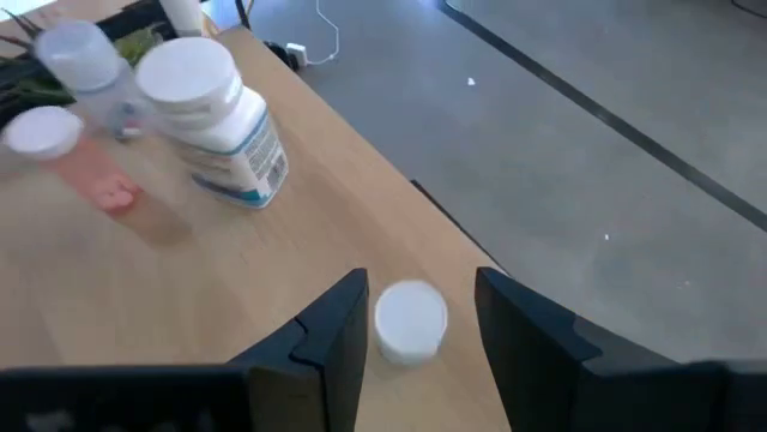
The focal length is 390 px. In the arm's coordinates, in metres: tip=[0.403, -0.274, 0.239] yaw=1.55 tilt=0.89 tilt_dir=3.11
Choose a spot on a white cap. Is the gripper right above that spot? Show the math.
White cap: pixel (411, 307)
Going straight down, the gripper lands at: (421, 316)
Error right in the image ≈ -0.004 m
Error up in the image ≈ 0.003 m
Image right, in the arm's axes = (cos(yaw), sin(yaw)) = (cos(1.55), sin(1.55)) = (0.021, 1.000)
Image up, in the arm's axes = (-sin(yaw), cos(yaw)) = (-1.000, 0.021)
Move = error right · image right + error up · image up = -0.004 · (0.021, 1.000) + 0.003 · (-1.000, 0.021) = (-0.003, -0.004) m
New position = tip + move = (0.403, -0.274) + (-0.003, -0.004) = (0.400, -0.278) m
Distance to move = √((-0.003)² + (-0.004)²) = 0.005 m
Lined up (within 0.02 m)? 0.005 < 0.02, so yes
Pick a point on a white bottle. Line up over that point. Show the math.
White bottle: pixel (213, 120)
Going straight down, the gripper lands at: (421, 316)
Error right in the image ≈ -0.088 m
Error up in the image ≈ 0.080 m
Image right, in the arm's axes = (cos(yaw), sin(yaw)) = (cos(1.55), sin(1.55)) = (0.021, 1.000)
Image up, in the arm's axes = (-sin(yaw), cos(yaw)) = (-1.000, 0.021)
Move = error right · image right + error up · image up = -0.088 · (0.021, 1.000) + 0.080 · (-1.000, 0.021) = (-0.082, -0.086) m
New position = tip + move = (0.403, -0.274) + (-0.082, -0.086) = (0.321, -0.360) m
Distance to move = √((-0.082)² + (-0.086)²) = 0.119 m
Lined up before the move (within 0.02 m)? 0.119 ≥ 0.02, so no
